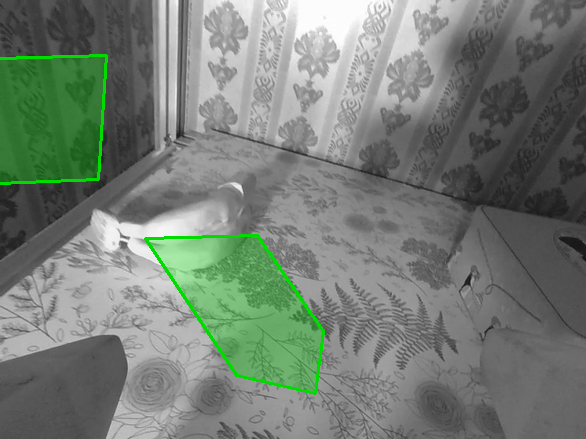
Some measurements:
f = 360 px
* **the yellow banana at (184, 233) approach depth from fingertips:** 0.201 m
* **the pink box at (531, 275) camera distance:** 0.297 m
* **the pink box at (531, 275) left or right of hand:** Right
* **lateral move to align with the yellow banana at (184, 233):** 0.099 m to the left
